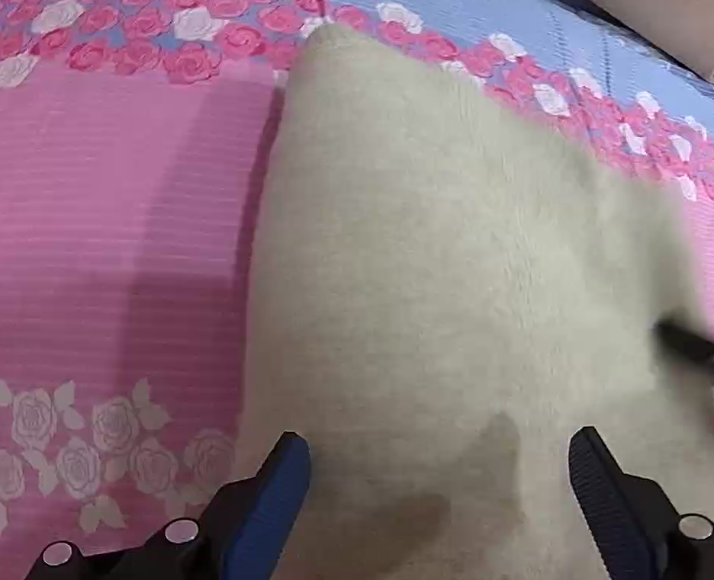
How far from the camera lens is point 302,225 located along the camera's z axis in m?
0.181

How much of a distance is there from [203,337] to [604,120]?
1.221 ft

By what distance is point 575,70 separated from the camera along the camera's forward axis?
14.71 inches

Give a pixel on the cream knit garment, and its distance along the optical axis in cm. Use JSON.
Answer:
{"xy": [455, 305], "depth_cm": 18.0}

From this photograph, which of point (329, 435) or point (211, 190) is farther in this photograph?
point (211, 190)

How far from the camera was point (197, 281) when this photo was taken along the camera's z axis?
20.6 cm

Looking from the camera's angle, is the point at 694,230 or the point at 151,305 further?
the point at 694,230

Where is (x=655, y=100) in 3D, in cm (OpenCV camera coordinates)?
(31.9, -21.7, 41.2)

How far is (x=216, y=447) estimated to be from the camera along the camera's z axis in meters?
0.181

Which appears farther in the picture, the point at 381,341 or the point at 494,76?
the point at 494,76

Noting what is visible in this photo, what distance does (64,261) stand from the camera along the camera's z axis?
0.189 metres

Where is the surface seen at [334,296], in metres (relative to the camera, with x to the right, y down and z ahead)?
(-0.008, 0.002, 0.169)

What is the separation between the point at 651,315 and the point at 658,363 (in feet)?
0.097

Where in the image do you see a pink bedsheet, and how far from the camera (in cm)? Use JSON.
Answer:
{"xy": [43, 244], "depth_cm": 18.8}

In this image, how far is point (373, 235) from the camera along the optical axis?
181 millimetres

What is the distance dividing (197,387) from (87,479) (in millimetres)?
65

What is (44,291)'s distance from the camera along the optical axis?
0.181 metres

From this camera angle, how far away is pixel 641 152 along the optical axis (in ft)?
1.189
